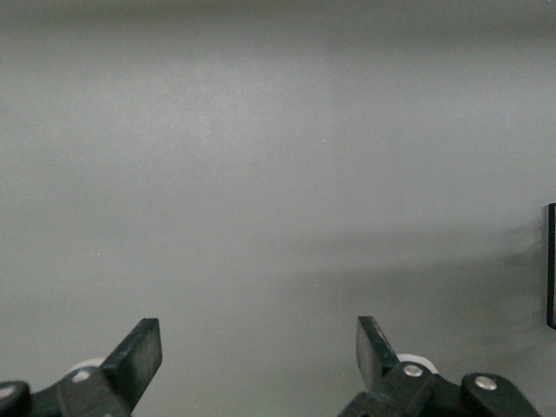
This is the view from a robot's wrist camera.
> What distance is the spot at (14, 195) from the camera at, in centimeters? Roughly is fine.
58 cm
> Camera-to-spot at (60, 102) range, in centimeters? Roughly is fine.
55 cm
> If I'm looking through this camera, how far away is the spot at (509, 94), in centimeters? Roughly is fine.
54 cm
